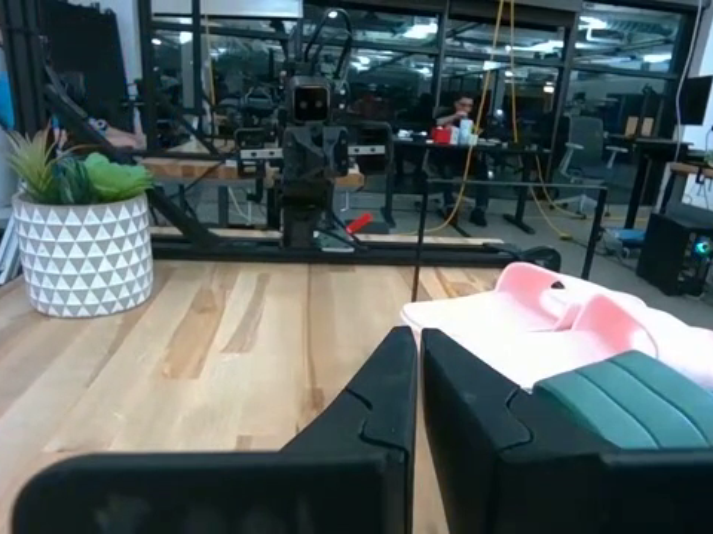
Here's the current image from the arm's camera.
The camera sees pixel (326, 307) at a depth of 60.3 cm.
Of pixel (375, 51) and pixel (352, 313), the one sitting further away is pixel (375, 51).
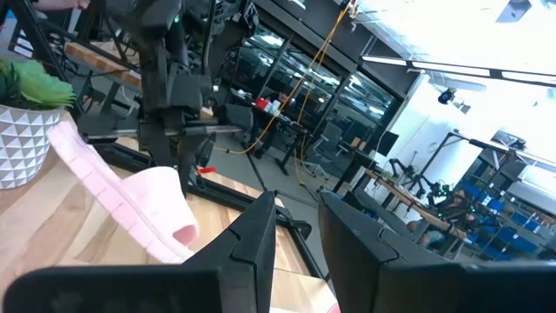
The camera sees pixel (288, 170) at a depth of 518.1 cm.
